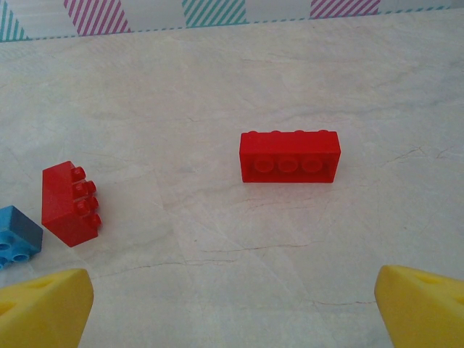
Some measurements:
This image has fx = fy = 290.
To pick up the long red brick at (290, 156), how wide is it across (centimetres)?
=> about 3.6 centimetres
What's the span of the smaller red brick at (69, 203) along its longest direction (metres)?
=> about 0.057 metres
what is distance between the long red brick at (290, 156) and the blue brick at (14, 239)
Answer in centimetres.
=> about 17.8 centimetres
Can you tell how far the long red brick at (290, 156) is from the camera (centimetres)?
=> about 18.3 centimetres
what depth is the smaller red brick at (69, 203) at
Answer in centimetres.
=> about 17.3 centimetres
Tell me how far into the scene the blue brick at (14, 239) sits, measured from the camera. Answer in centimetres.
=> about 17.2 centimetres
